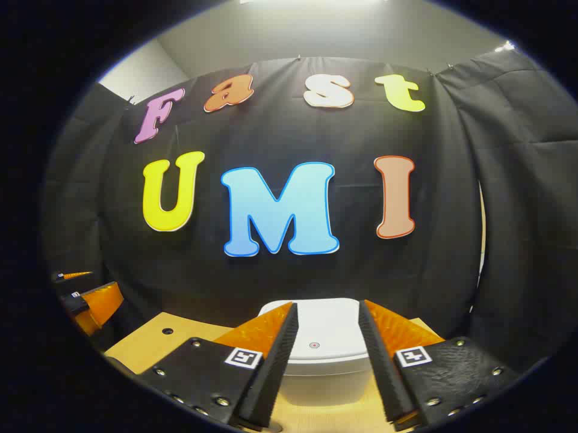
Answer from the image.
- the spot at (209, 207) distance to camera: 567 millimeters
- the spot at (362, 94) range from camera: 552 millimeters
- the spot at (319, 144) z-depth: 541 millimeters
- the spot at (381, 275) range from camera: 543 millimeters
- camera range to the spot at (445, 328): 467 millimeters
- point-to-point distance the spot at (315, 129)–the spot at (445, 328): 1024 millimeters
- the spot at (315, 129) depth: 548 millimeters
